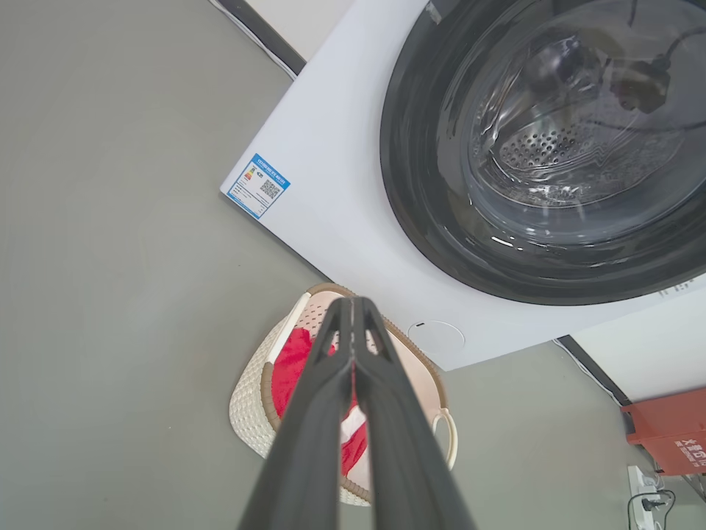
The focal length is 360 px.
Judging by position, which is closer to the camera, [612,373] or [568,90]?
[568,90]

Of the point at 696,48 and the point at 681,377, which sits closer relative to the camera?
the point at 696,48

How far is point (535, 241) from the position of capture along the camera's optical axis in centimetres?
56.7

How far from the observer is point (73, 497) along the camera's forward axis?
1.195 ft

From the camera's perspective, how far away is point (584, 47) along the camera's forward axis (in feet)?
1.361

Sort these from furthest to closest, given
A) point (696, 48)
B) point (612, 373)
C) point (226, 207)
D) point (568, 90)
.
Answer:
point (612, 373), point (226, 207), point (568, 90), point (696, 48)

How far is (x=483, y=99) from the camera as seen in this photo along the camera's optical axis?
468mm

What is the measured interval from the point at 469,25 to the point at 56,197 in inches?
22.30

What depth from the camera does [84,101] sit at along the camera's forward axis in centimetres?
59.1

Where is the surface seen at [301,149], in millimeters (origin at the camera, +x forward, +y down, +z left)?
(563, -176, 79)

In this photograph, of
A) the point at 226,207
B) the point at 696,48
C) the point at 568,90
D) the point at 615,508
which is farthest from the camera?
the point at 615,508

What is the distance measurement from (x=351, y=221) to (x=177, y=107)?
0.423m

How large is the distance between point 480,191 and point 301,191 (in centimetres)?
28.5

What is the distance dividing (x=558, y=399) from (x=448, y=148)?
1102 millimetres

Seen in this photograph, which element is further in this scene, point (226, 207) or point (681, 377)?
point (681, 377)

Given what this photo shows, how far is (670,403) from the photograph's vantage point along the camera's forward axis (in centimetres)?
144.5

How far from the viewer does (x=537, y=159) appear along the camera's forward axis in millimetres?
516

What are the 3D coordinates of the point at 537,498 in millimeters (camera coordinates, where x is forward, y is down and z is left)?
(886, 600, -474)

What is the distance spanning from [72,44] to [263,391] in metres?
0.687

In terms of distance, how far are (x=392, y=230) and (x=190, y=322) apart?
0.346 meters

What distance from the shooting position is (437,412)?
1.840 ft

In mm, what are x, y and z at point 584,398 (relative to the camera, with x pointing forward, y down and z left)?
(1358, 517, -894)

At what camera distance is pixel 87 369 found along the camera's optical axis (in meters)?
0.425
